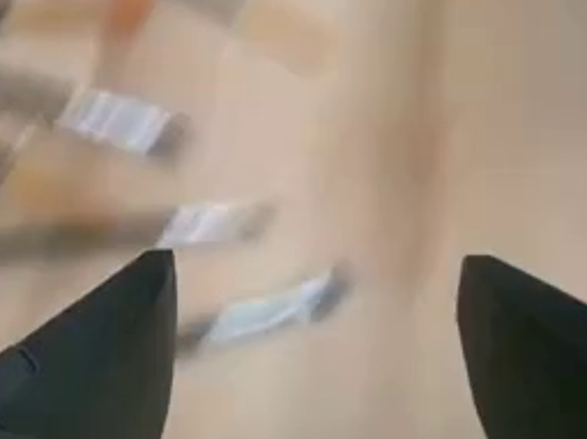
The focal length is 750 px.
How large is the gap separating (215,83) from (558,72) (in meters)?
0.134

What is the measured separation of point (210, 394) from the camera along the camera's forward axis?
0.833 feet

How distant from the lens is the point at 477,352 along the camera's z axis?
9.9 centimetres

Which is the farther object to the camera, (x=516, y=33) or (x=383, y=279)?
(x=516, y=33)

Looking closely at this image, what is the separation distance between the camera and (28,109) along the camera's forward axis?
0.295 meters

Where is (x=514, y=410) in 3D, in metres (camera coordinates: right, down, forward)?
(0.026, 0.022, 0.088)

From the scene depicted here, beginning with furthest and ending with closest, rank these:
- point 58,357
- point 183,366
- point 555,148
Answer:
point 555,148, point 183,366, point 58,357

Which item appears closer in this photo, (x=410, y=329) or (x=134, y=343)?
(x=134, y=343)

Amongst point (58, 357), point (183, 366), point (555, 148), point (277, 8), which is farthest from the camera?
point (277, 8)

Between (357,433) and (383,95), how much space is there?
12.7 centimetres

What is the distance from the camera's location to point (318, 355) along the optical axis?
25.8cm

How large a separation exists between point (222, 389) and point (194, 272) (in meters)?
0.043

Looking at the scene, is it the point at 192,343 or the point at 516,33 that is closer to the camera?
the point at 192,343

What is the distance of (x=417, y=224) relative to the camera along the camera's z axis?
0.897 ft

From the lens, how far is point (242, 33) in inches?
11.95

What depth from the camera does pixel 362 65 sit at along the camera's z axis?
29.7 centimetres

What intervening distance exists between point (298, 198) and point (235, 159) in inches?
1.13

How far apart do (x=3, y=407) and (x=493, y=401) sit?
0.193ft

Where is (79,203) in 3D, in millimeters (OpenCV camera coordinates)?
(-81, -6, 279)

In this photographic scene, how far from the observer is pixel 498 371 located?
0.301 feet

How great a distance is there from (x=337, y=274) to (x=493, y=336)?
175mm

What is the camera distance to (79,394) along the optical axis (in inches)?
2.66

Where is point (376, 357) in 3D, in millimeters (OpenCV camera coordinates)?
(28, 47, 257)
